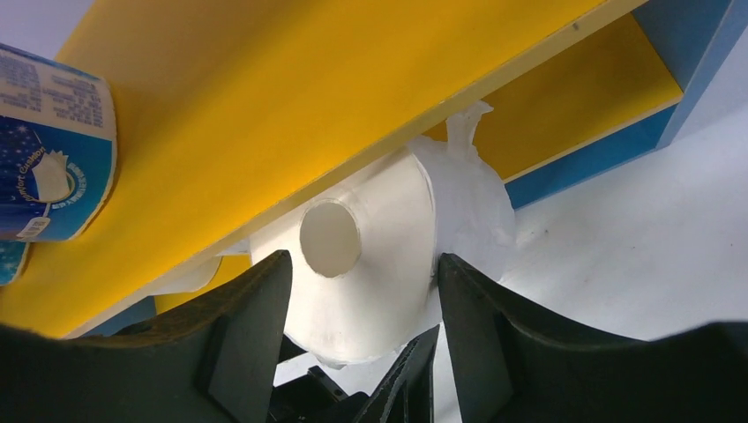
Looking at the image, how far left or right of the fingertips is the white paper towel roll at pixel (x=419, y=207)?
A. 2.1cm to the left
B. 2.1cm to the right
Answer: B
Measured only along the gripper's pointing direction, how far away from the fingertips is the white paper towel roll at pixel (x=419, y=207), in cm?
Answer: 1.2cm.
